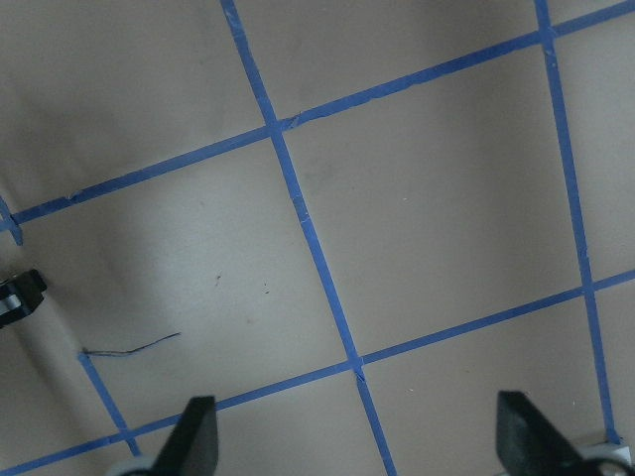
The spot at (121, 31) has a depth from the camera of 0.365 meters.
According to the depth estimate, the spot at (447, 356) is 0.465 meters from the camera.
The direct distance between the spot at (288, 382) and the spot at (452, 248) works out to 0.210 meters.
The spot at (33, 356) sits 0.444 meters from the camera.
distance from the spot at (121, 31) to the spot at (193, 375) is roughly 0.316 meters
